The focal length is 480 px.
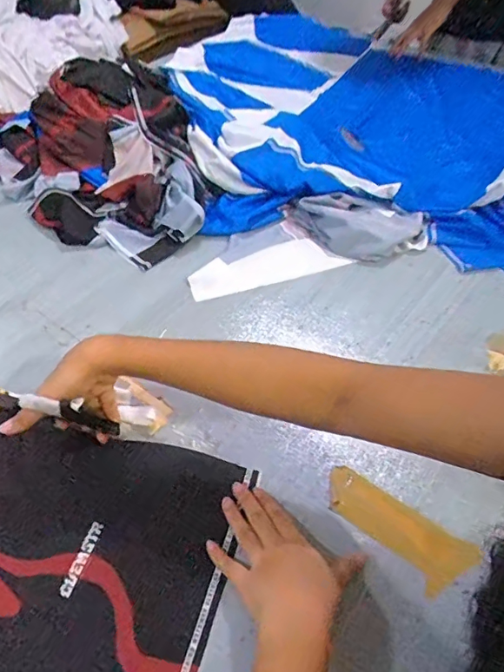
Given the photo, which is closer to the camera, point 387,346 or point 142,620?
point 142,620

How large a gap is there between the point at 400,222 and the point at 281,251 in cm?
19.1

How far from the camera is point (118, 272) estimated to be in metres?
0.71

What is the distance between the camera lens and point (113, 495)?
0.48 metres

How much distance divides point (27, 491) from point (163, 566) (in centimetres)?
16.2

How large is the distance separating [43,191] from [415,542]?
0.73 metres

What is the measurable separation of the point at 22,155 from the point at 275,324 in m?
0.58

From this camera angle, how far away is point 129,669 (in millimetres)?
384

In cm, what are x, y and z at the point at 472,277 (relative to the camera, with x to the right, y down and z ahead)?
(31.7, -8.5, 69.7)

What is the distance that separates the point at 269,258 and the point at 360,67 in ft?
1.96

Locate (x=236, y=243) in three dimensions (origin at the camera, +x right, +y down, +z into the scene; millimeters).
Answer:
(-24, -146, 765)

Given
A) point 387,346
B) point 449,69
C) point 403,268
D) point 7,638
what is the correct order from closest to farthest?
point 7,638 < point 387,346 < point 403,268 < point 449,69

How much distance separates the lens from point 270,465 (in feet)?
1.65

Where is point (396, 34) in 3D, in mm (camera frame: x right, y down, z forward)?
(586, -1223, 1960)

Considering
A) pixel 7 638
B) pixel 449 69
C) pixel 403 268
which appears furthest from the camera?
pixel 449 69

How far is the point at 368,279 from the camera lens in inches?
27.60

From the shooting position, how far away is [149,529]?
45.5 cm

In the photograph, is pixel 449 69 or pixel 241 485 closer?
pixel 241 485

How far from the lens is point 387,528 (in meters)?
0.45

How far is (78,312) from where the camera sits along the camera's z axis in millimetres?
657

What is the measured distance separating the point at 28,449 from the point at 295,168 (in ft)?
1.95

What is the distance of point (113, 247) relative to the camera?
0.75 meters

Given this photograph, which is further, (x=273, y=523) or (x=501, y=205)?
(x=501, y=205)
